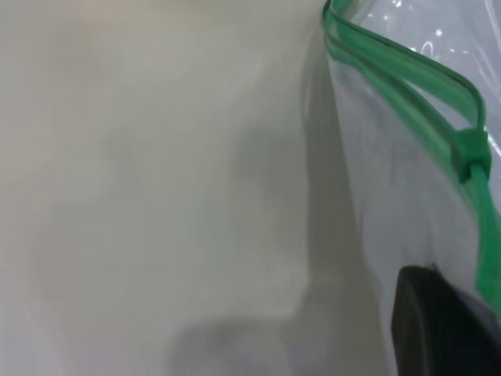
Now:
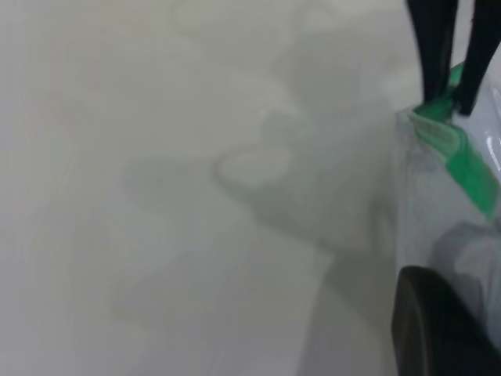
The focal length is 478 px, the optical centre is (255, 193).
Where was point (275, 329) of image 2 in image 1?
[192, 214]
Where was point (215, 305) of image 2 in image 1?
[118, 198]
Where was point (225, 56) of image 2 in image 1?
out of view
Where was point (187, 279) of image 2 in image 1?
[79, 173]
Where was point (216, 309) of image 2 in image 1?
[120, 202]
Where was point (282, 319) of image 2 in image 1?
[199, 202]
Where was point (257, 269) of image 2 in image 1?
[162, 150]
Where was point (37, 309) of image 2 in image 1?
out of view
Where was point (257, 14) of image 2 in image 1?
out of view
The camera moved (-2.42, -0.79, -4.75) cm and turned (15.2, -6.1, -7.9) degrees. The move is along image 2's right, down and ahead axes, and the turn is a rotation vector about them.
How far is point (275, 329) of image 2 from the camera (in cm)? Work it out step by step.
In image 1: (192, 214)
Lens distortion: small
Without the rotation = (192, 214) rotated by (-15.2, 6.1, 7.9) degrees = (230, 339)
Disparity in x = 230 - 275 = -45 px
Pixels from centre = 230 - 255 = -25 px
Depth = (focal length * move right - pixels from centre * move ahead) / disparity = (478 * (-2.42) - (-25) * (-4.75)) / (-45) = (-1156.76 - 118.75) / (-45) = -1275.51 / (-45) = 28.3 cm
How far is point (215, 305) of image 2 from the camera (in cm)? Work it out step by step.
In image 1: (118, 198)
Lens distortion: small
Without the rotation = (118, 198) rotated by (-15.2, 6.1, 7.9) degrees = (160, 310)
Disparity in x = 160 - 215 = -55 px
Pixels from centre = 160 - 255 = -95 px
Depth = (focal length * move right - pixels from centre * move ahead) / disparity = (478 * (-2.42) - (-95) * (-4.75)) / (-55) = (-1156.76 - 451.25) / (-55) = -1608.01 / (-55) = 29.2 cm
